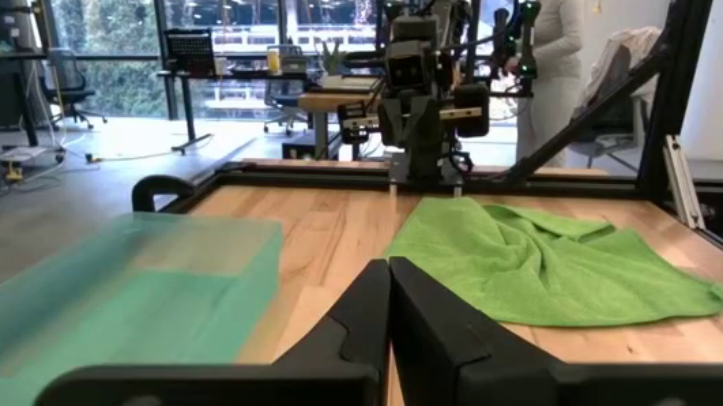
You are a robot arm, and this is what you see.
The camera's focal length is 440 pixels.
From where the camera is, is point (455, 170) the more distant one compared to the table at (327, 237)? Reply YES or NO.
YES
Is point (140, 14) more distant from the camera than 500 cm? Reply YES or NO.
NO
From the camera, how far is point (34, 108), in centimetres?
377.4 cm, roughly.
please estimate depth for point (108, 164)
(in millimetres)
Its depth is about 3773 mm.
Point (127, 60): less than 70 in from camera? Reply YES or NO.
NO
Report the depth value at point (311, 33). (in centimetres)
Roughly 399.4 cm.
